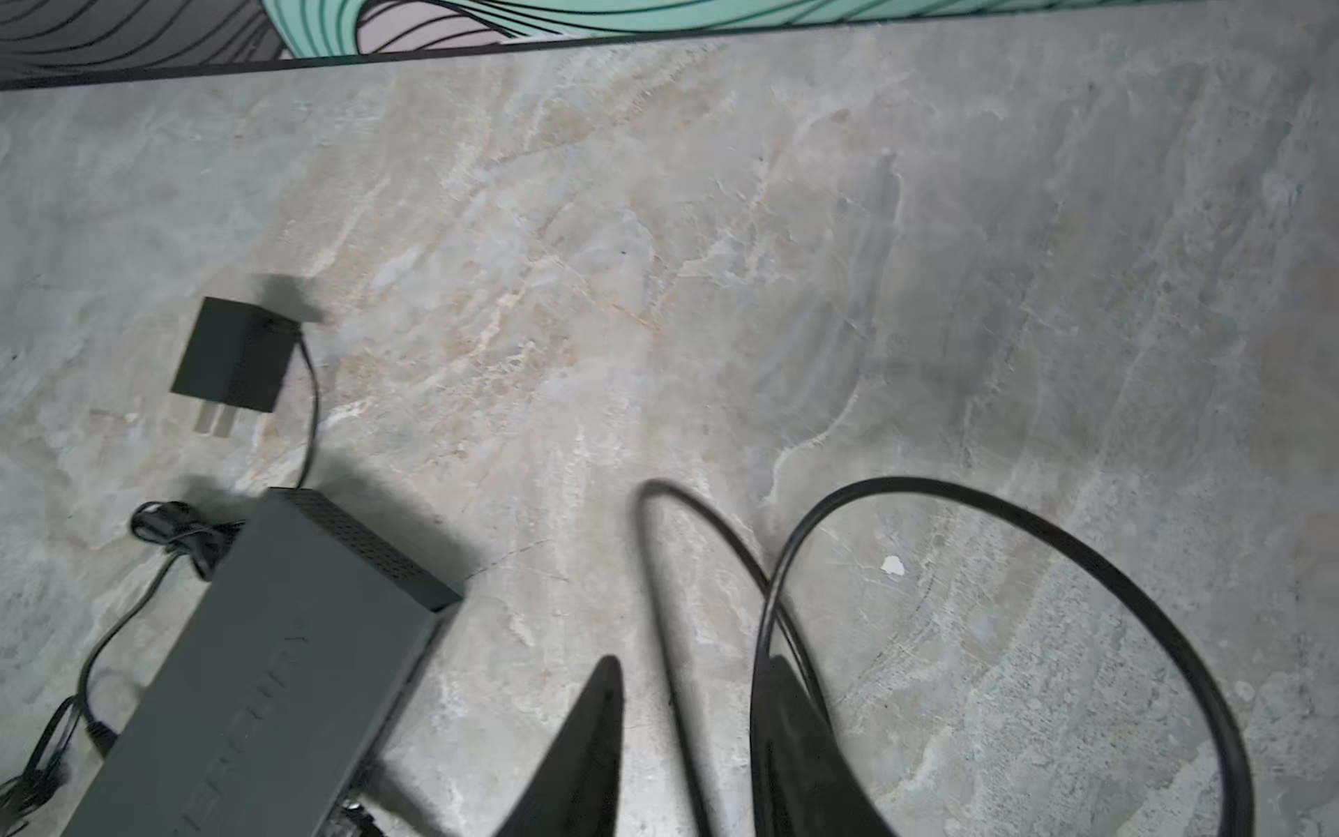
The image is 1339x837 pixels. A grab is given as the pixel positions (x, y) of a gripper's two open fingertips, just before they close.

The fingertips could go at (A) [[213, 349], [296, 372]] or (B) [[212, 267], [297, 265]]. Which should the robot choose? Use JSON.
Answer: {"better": "A", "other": "misses"}

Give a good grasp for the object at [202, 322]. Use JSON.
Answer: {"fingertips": [[250, 442], [255, 286]]}

